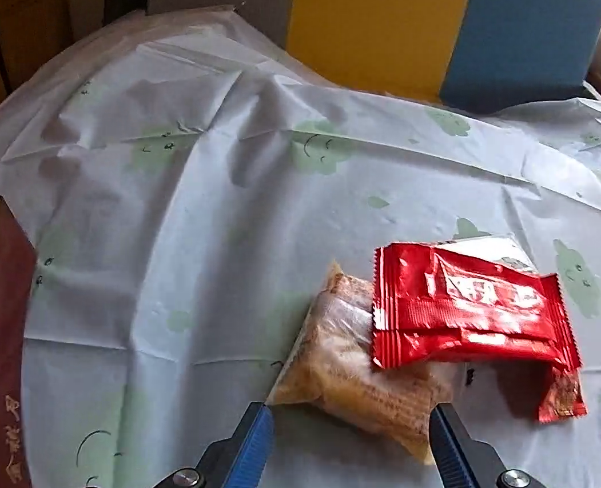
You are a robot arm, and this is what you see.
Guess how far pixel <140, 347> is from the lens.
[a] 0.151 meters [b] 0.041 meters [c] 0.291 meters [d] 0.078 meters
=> a
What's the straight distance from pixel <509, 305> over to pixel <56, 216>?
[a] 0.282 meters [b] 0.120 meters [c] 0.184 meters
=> a
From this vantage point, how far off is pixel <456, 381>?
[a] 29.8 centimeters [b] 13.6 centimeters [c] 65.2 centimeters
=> b
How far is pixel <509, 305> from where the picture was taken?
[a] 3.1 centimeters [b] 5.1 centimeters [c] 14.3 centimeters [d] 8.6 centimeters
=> c
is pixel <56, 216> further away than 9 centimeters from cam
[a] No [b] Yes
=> b
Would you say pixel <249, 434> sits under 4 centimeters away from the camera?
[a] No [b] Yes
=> a
